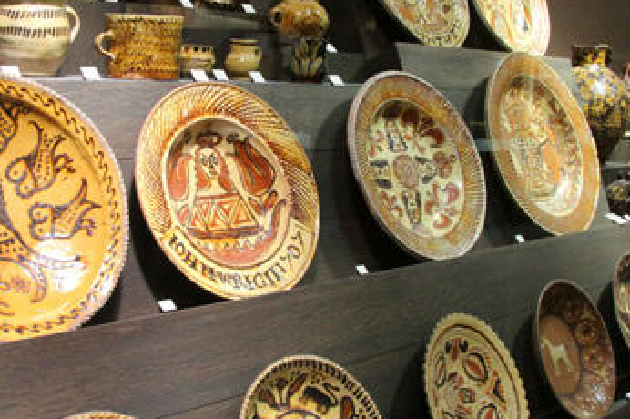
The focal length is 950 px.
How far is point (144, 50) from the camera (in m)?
2.076
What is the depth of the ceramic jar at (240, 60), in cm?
234.4
